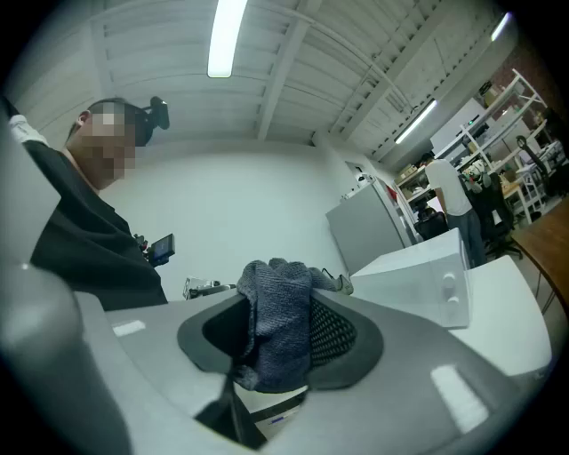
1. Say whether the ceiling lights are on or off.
The ceiling lights are on.
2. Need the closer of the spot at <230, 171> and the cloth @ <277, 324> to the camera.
cloth @ <277, 324>
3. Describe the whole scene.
A gripper holds a dark grey-blue fabric item in a white-walled room with a beamed ceiling and long lights. A person in a dark top with something strapped to their head stands on the left, with their face pixelated. On the right, another person in a light top stands near cluttered shelves, with a large grey cabinet-like object closer to the middle.
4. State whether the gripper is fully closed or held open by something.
Held partly open by something
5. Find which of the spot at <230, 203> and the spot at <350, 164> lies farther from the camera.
spot at <350, 164>
